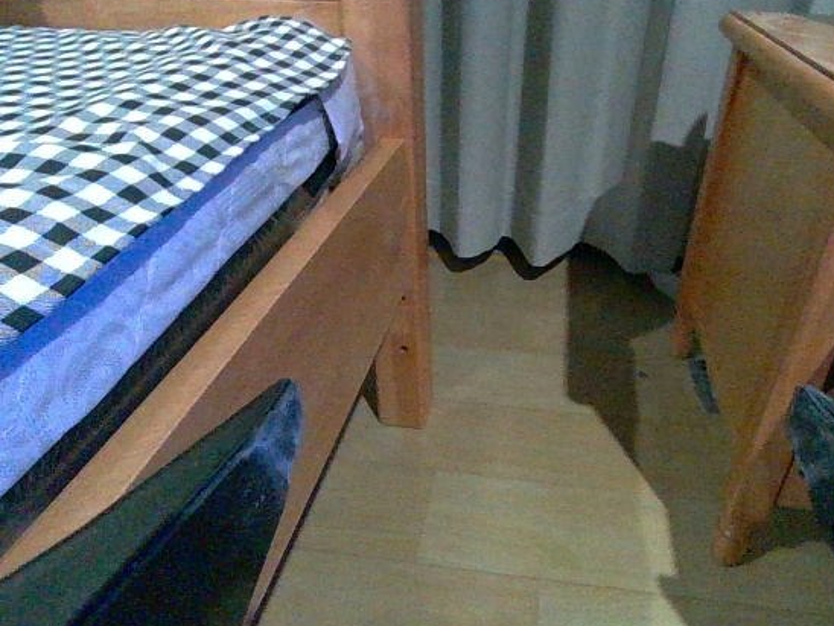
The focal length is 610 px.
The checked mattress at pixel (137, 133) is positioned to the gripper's left.
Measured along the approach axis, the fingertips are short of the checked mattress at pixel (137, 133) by 20.7 cm.
